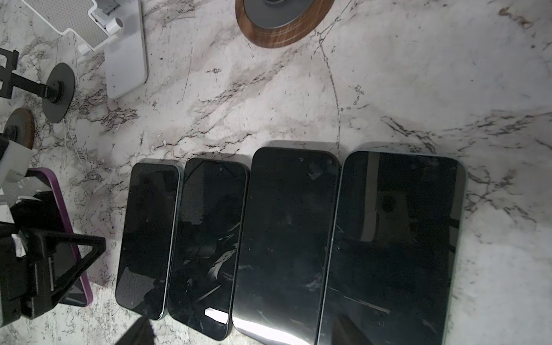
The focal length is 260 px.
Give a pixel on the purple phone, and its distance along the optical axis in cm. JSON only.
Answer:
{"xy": [59, 200], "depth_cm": 22.5}

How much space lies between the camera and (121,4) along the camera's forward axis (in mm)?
306

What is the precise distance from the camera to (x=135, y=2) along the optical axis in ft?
0.99

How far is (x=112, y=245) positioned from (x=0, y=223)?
106mm

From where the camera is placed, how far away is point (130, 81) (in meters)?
0.30

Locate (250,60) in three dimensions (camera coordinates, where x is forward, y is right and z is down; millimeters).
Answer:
(246, -25, -96)

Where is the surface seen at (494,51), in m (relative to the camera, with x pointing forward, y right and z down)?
(0.184, 0.132, -0.069)

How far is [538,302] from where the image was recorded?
0.16 meters

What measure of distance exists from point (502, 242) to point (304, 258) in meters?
0.12

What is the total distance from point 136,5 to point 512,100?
1.183 ft

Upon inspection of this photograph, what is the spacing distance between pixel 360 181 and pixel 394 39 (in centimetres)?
9.9

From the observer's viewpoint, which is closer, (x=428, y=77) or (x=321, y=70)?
(x=428, y=77)

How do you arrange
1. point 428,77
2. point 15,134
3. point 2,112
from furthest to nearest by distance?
point 2,112, point 15,134, point 428,77

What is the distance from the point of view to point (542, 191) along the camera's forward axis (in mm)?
169

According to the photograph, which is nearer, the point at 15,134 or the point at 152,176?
the point at 152,176

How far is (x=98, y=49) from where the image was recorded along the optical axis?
1.083ft

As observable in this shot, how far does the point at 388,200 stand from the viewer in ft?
0.61

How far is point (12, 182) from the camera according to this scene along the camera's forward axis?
0.20 metres
